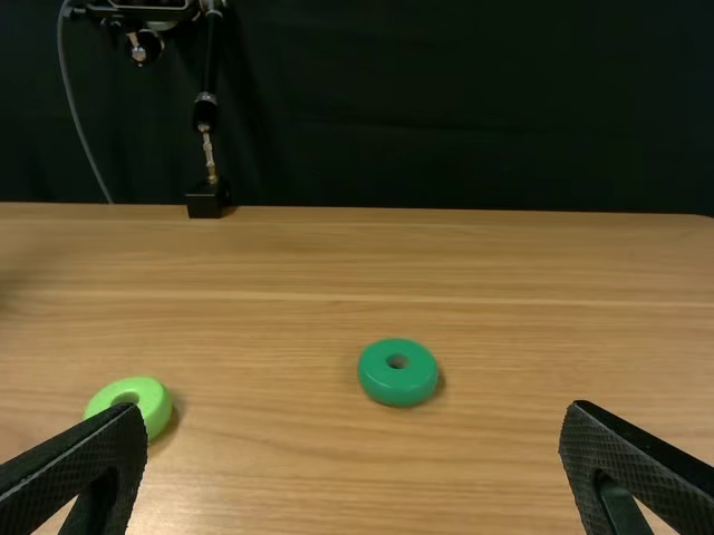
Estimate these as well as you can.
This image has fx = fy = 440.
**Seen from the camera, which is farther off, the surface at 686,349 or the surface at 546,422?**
the surface at 686,349

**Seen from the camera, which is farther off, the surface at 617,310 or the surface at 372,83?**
the surface at 372,83

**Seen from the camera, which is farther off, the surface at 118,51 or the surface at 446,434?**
the surface at 118,51

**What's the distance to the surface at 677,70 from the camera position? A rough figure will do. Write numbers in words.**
sixty centimetres

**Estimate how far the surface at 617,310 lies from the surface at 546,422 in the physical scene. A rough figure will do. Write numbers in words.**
eighteen centimetres

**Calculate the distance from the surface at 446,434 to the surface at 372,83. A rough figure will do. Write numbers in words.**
fifty-three centimetres

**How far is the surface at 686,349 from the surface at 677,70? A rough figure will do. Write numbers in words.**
forty-six centimetres

